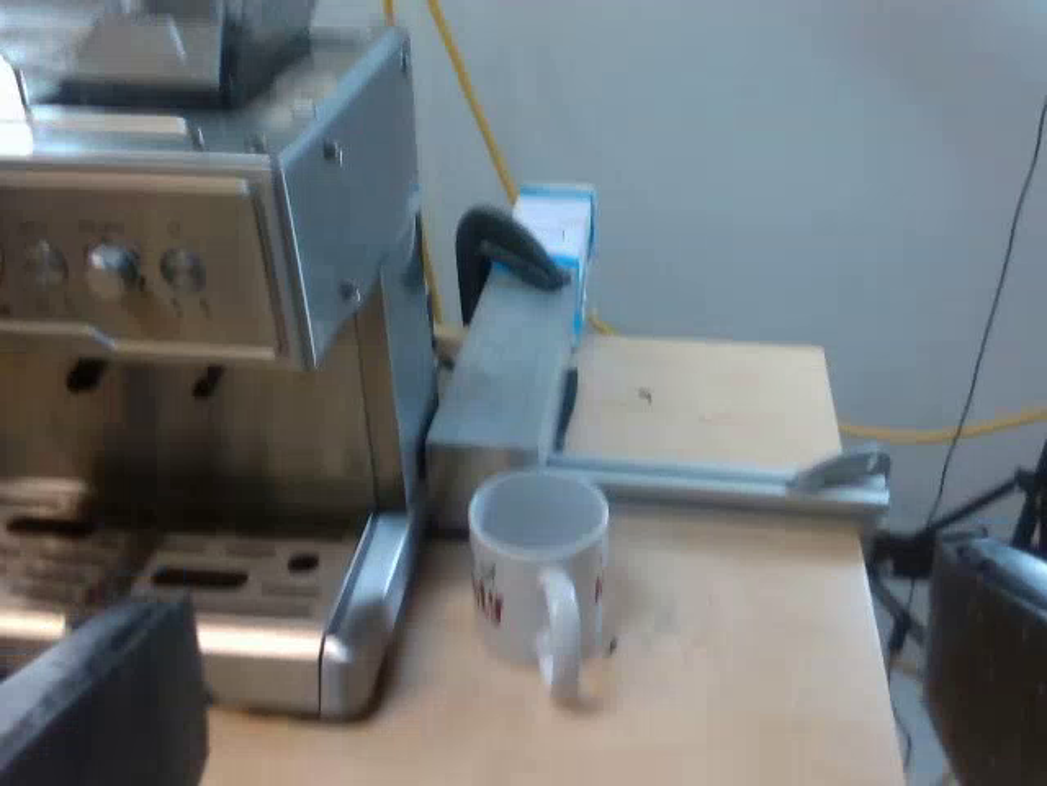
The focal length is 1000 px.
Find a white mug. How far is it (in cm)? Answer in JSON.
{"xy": [532, 555], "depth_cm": 54.6}
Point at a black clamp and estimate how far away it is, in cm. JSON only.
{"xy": [507, 246], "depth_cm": 87.5}
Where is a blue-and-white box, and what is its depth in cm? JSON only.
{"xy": [561, 221], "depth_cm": 99.2}
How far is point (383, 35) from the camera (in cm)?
57.7
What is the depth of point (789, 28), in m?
1.437
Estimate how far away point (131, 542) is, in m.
0.612
